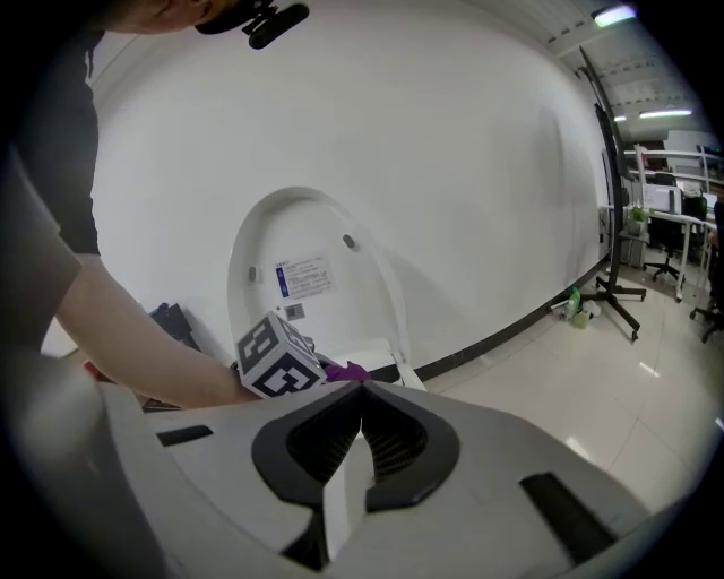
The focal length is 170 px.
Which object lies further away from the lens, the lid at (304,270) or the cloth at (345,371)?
The lid.
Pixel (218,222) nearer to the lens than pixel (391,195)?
Yep.
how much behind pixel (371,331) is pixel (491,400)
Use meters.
0.166 meters.
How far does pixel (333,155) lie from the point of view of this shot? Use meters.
0.484 meters.
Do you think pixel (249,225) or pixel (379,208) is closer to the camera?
Pixel (249,225).
